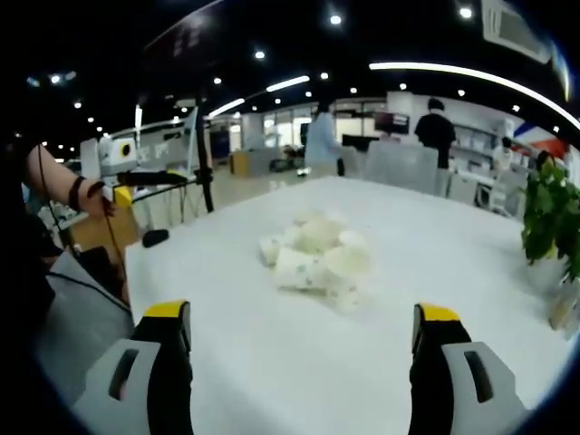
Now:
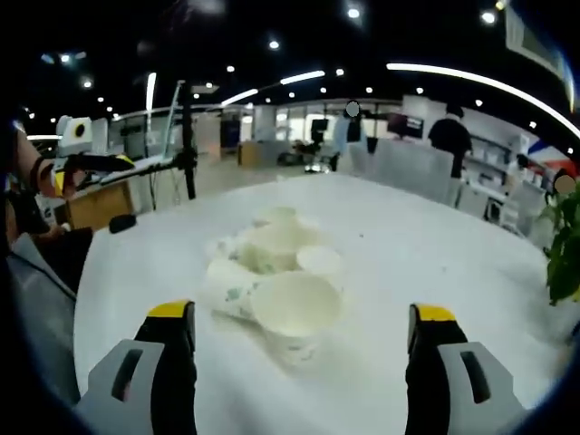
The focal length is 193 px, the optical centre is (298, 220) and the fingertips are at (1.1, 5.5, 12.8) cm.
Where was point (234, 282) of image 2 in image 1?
[300, 261]
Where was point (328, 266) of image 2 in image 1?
[360, 242]
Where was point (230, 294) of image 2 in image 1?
[299, 269]
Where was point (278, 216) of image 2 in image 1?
[312, 215]
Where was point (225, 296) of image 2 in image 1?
[295, 271]
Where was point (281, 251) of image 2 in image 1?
[326, 237]
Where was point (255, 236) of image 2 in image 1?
[304, 230]
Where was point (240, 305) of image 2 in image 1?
[306, 276]
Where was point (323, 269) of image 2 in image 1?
[359, 243]
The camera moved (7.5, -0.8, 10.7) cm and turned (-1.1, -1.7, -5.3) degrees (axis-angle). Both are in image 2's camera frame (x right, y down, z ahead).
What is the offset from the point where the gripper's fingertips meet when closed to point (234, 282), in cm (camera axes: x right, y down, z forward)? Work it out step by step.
Match in image 1: (300, 261)
Lens distortion: too large to triangulate
Depth by eye ≈ 18.9 cm
Right of the camera ≈ -6.8 cm
Down from the camera ≈ 6.5 cm
Offset = (right, down, depth) - fingertips = (-6.8, 6.5, 18.9) - (1.1, 5.5, 12.8) = (-7.9, 1.0, 6.1) cm
Would the fingertips close on that exact spot? no
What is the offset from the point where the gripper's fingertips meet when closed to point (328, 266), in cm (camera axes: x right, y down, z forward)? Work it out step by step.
Match in image 1: (360, 242)
Lens distortion: too large to triangulate
Depth by eye ≈ 19.0 cm
Right of the camera ≈ 3.0 cm
Down from the camera ≈ 4.7 cm
Offset = (right, down, depth) - fingertips = (3.0, 4.7, 19.0) - (1.1, 5.5, 12.8) = (1.9, -0.8, 6.2) cm
Would the fingertips close on that exact spot? no
